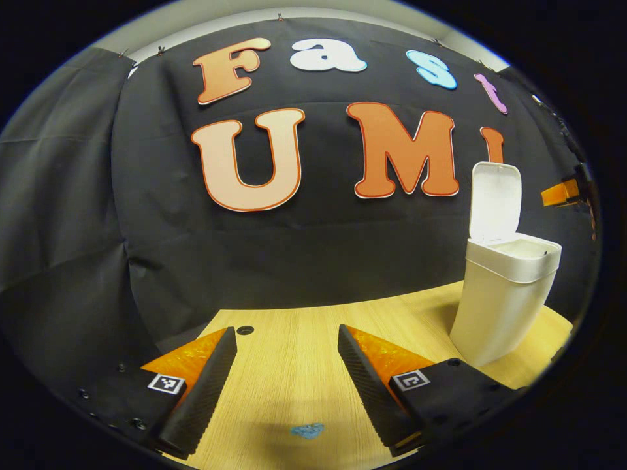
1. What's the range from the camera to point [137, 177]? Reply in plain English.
I'd say 43.4 centimetres.
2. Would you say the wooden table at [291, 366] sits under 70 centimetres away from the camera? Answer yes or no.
Yes
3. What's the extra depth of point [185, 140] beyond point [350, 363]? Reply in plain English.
My estimate is 40.2 centimetres.
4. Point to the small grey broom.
I'd need a view that shows the small grey broom, and this one doesn't.
